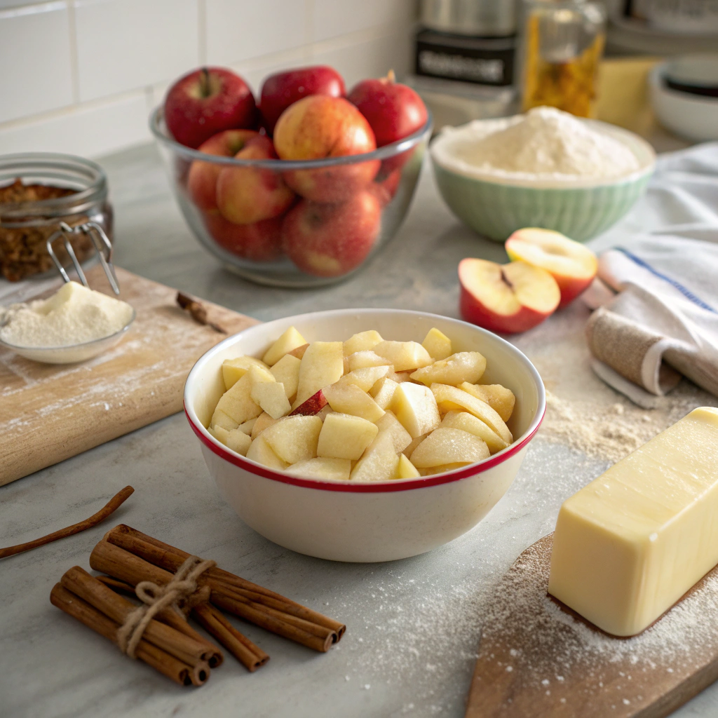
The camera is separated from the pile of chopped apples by 641mm.
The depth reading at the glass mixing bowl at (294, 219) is 860mm.
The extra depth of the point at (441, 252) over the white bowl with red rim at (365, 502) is 404mm.
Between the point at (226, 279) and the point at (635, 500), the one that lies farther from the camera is the point at (226, 279).
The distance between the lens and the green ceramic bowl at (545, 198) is 933mm.
